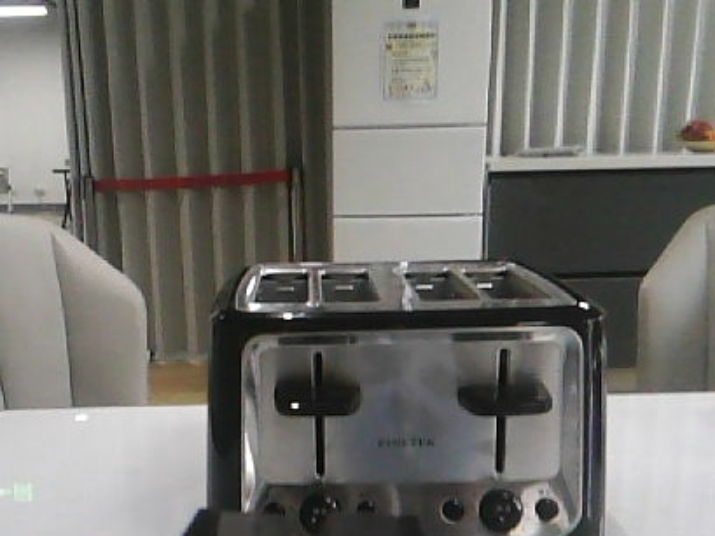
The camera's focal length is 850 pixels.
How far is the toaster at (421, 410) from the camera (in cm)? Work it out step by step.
Physical size ≈ 25.0 cm
Opposite edges: (208, 410), (603, 410)
Size in pixels = 603 - 208 = 395 px
Distance from the camera = focal length * physical size / size in pixels = 850 * 25.0 / 395 = 53.8 cm
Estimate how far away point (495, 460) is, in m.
0.552
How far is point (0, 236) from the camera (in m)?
1.595
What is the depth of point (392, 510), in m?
0.553
